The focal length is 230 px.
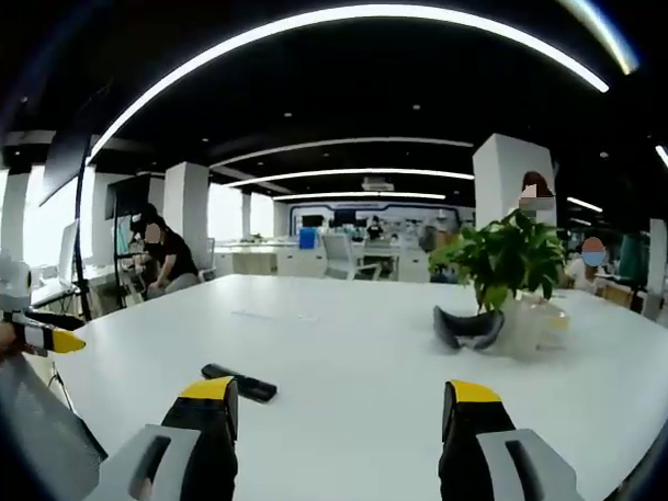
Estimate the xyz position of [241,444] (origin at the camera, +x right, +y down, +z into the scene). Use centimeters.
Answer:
(-11.4, 22.9, 18.8)

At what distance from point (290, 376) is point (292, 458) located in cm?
17.8

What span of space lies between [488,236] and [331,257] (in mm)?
1904

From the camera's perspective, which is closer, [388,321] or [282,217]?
[388,321]

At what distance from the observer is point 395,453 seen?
0.183 meters

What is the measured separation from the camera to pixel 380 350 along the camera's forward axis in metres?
0.447

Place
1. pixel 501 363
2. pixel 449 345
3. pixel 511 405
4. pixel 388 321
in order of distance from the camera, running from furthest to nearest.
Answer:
pixel 388 321 → pixel 449 345 → pixel 501 363 → pixel 511 405

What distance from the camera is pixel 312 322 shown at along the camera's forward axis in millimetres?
604

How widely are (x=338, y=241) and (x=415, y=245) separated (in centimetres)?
147.2

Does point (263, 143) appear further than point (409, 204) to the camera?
No

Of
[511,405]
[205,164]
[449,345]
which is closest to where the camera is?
[511,405]

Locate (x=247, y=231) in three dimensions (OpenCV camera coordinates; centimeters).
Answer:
(-183.1, -41.5, 466.7)

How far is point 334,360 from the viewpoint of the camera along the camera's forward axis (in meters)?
0.413

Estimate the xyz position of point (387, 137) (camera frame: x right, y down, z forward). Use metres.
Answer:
(0.721, -1.561, 2.850)

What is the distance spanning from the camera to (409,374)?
0.352m

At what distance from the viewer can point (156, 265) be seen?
6.028 ft

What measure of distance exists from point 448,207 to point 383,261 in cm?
247.5

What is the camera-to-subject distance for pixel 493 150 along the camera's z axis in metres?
2.152

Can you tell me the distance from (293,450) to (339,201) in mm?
4671

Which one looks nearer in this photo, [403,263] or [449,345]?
[449,345]

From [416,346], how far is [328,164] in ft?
13.785

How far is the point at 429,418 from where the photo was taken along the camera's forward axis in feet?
0.776

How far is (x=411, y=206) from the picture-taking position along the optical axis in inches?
173.99
